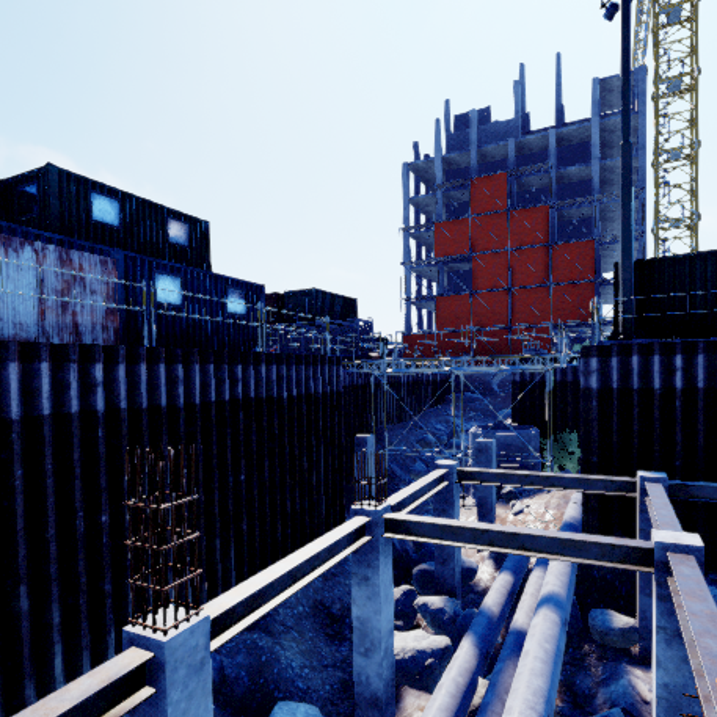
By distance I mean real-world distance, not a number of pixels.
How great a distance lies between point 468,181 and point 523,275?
12.3 m

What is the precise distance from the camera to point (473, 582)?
52.6 ft

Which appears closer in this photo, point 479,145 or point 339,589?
point 339,589

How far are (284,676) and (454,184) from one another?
54.1 metres

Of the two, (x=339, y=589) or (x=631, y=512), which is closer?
(x=631, y=512)

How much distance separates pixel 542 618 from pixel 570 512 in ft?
27.6

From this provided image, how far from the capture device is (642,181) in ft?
161

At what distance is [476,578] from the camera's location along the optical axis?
16.3m

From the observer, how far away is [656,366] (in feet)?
44.8

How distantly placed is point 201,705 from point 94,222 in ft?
45.8

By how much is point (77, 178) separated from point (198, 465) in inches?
366

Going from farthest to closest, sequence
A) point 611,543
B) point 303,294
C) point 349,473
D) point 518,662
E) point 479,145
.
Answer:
point 479,145
point 303,294
point 349,473
point 518,662
point 611,543

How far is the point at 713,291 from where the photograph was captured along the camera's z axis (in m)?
13.4

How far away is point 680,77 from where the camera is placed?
121 feet

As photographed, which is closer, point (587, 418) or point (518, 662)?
point (518, 662)

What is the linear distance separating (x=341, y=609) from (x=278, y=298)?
25.1 metres

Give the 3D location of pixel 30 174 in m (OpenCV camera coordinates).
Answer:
(-9.14, -5.06, 14.34)

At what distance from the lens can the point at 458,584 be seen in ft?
45.1

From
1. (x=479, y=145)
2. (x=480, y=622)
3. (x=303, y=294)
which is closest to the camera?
(x=480, y=622)

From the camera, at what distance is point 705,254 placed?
14576mm

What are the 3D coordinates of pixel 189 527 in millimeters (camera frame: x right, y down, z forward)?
(-3888, 3910, 11251)

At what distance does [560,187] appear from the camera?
5625cm

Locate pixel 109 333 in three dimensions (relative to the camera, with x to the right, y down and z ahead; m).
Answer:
(-6.13, -0.58, 12.38)
